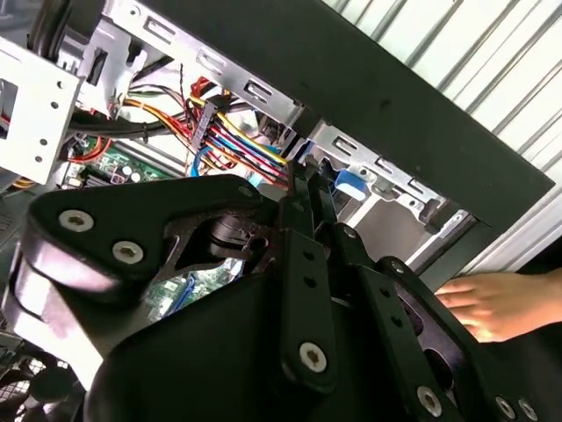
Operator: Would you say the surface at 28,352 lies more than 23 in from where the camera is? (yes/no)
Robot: No.
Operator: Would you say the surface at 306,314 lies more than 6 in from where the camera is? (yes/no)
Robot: No.
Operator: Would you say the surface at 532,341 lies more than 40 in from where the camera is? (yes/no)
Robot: No.
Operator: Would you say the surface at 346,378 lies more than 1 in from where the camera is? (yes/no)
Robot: Yes.
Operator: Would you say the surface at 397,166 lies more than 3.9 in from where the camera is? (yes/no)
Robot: Yes.
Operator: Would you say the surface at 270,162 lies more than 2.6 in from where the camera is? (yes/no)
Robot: Yes.
